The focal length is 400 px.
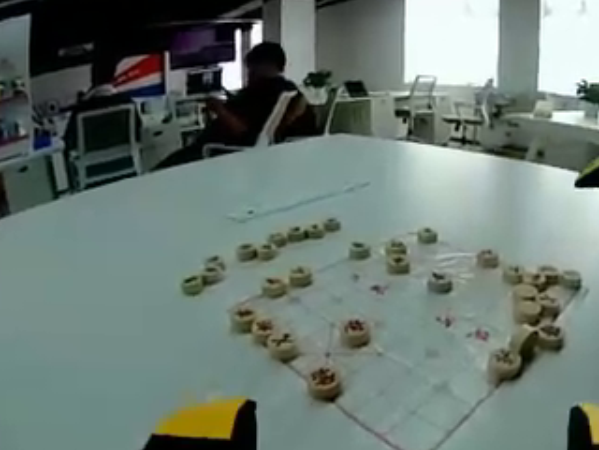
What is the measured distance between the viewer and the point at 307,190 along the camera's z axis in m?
0.785

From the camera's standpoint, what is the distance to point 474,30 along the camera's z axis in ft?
13.851

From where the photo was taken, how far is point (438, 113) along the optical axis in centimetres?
435.4

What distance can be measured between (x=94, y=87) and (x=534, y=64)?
449.4 centimetres

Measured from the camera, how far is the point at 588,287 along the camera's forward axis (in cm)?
34.2

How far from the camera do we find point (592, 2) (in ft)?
9.761

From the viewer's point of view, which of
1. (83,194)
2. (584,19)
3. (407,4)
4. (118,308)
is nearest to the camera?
(118,308)

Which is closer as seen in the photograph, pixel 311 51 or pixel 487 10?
pixel 487 10

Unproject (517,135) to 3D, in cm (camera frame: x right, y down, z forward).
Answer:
(247.5, -105.7, 397.1)

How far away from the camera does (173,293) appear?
1.440 feet

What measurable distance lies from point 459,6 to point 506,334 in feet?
17.277

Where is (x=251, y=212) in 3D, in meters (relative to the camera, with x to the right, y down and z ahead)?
(-0.083, -0.020, 0.679)

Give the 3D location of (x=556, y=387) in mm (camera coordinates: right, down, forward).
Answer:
(183, 124, 228)

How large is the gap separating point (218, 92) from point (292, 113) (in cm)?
106.3

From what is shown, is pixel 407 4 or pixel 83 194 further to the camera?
pixel 407 4

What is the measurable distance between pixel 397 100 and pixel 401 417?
4492 mm

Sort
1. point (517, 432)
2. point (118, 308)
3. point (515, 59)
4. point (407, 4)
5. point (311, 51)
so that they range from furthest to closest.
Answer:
point (311, 51)
point (407, 4)
point (515, 59)
point (118, 308)
point (517, 432)

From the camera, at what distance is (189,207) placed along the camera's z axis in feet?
2.436

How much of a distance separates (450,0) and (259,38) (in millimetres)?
3162

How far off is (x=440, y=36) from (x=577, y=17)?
6.129 ft

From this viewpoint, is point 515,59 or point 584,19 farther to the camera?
point 515,59

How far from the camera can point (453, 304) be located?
35.8cm

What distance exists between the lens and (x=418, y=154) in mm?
1038
